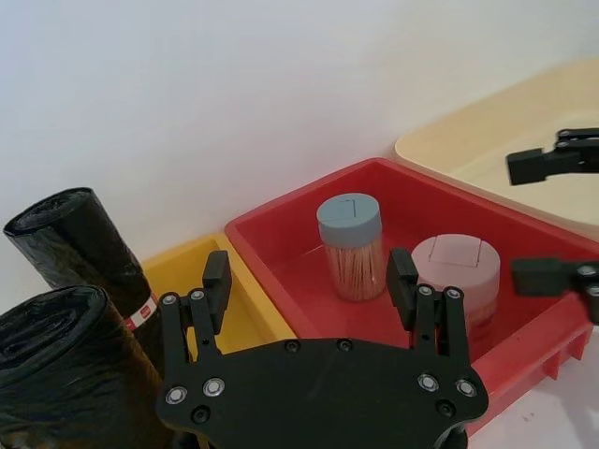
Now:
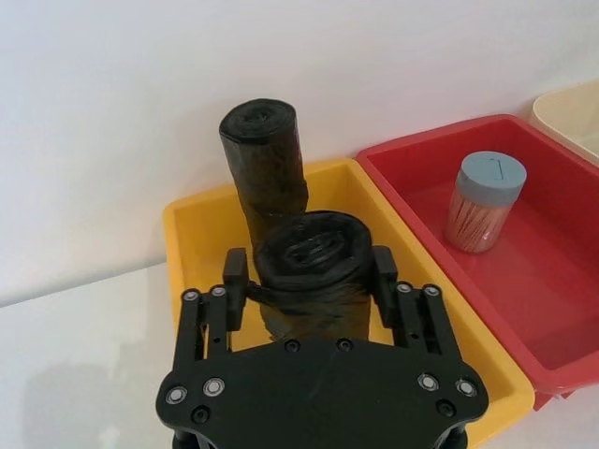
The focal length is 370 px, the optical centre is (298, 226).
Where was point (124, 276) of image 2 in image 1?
out of view
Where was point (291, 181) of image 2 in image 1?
[99, 264]
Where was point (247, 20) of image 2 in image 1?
[56, 121]
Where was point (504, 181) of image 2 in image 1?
[357, 217]
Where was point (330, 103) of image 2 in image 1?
[178, 182]
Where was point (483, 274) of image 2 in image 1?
[374, 321]
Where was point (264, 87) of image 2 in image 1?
[98, 180]
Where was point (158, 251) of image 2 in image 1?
hidden
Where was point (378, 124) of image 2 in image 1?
[240, 193]
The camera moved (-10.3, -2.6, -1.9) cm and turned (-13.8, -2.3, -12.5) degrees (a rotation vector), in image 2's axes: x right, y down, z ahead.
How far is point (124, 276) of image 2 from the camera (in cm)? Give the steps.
In image 1: out of view, so can't triangulate
Depth by eye ~ 37.3 cm
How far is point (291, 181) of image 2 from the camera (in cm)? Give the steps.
In image 1: (99, 264)
Lens distortion: small
With the camera's turn undone = (99, 264) rotated by (13.8, 2.3, 12.5) degrees = (121, 133)
Disparity in x = 121 - 291 = -170 px
Pixels from centre = 121 - 298 = -177 px
Depth = (focal length * move right - pixels from centre * move ahead) / disparity = (370 * (-10.3) - (-177) * (-1.9)) / (-170) = (-3811 - 336.3) / (-170) = -4147.3 / (-170) = 24.4 cm
